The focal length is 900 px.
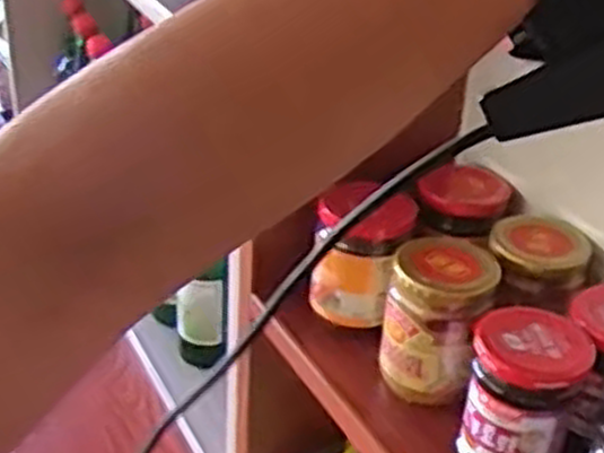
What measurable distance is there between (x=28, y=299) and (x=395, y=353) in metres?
0.362

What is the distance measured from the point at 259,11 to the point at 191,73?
0.024 m

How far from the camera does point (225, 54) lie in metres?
0.235

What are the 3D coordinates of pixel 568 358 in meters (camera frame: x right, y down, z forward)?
(0.142, 0.070, 0.470)

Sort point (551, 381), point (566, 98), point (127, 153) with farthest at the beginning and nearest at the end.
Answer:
point (551, 381), point (566, 98), point (127, 153)

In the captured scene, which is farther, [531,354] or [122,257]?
[531,354]

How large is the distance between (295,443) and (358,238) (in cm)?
25.2

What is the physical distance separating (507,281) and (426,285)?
6.4 cm

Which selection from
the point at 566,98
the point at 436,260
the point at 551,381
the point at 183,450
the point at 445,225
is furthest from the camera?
the point at 183,450

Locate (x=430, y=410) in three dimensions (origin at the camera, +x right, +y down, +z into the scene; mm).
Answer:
(82, 117, 566)

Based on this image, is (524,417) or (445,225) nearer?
(524,417)

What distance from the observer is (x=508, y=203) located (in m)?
0.625

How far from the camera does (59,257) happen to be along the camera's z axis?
0.228 meters

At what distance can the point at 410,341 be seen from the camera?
54.3 cm

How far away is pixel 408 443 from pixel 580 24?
13.44 inches

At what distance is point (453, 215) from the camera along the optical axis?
61.9 centimetres

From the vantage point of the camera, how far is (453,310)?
528 mm

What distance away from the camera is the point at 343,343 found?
0.612 m

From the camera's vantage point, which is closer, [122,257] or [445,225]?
[122,257]

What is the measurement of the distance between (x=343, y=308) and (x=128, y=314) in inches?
14.29

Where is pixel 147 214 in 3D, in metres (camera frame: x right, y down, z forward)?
(-0.039, -0.003, 0.232)

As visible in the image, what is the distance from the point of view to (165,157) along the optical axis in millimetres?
231

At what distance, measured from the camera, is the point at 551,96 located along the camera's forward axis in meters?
0.279
